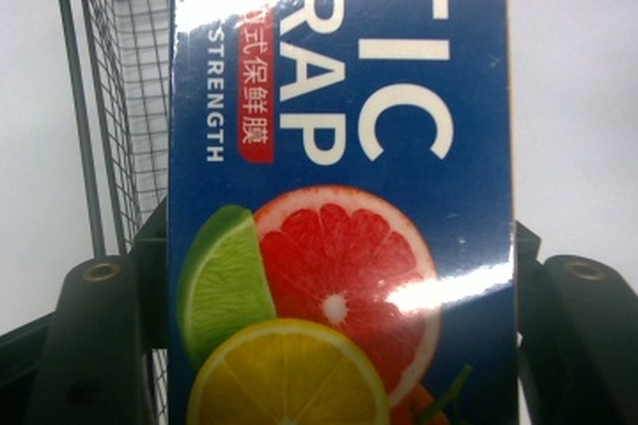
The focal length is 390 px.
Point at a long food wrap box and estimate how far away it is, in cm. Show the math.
Position in the image: (341, 224)
Endpoints: (169, 212), (511, 212)
Apparent size = 511 − 169 = 342 px
Physical size ≈ 6.1 cm
Depth = focal length × physical size / apparent size = 390 × 6.1 / 342 = 7.0 cm
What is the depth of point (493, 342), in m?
0.067
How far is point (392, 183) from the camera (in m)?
0.069
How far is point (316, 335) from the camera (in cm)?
6.6
